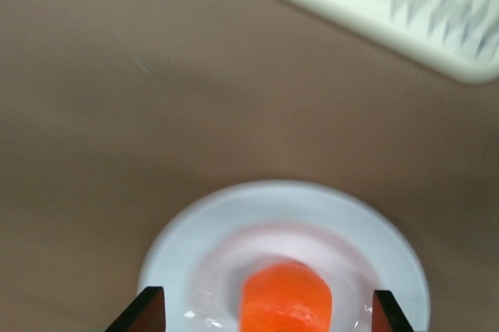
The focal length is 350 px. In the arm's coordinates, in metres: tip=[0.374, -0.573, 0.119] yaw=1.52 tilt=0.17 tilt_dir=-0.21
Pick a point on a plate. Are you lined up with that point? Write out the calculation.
Plate: at (250, 226)
Spot straight below the gripper: (281, 221)
Offset right in the image ≈ -0.023 m
Offset up in the image ≈ -0.003 m
Image right, in the arm's axes = (cos(yaw), sin(yaw)) = (cos(1.52), sin(1.52)) = (0.051, 0.999)
Image up, in the arm's axes = (-sin(yaw), cos(yaw)) = (-0.999, 0.051)
Move = offset right · image right + offset up · image up = -0.023 · (0.051, 0.999) + (-0.003) · (-0.999, 0.051) = (0.002, -0.023) m
Goal = tip + move = (0.374, -0.573) + (0.002, -0.023) = (0.376, -0.596) m
Distance to move = √(0.002² + (-0.023)²) = 0.023 m
Lined up (within 0.02 m)? 0.023 ≥ 0.02, so no
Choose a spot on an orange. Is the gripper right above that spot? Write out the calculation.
Orange: at (285, 301)
Spot straight below the gripper: (281, 221)
Offset right in the image ≈ 0.004 m
Offset up in the image ≈ -0.051 m
Image right, in the arm's axes = (cos(yaw), sin(yaw)) = (cos(1.52), sin(1.52)) = (0.051, 0.999)
Image up, in the arm's axes = (-sin(yaw), cos(yaw)) = (-0.999, 0.051)
Move = offset right · image right + offset up · image up = 0.004 · (0.051, 0.999) + (-0.051) · (-0.999, 0.051) = (0.051, 0.001) m
Goal = tip + move = (0.374, -0.573) + (0.051, 0.001) = (0.425, -0.572) m
Distance to move = √(0.051² + 0.001²) = 0.051 m
Lined up (within 0.02 m)? 0.051 ≥ 0.02, so no
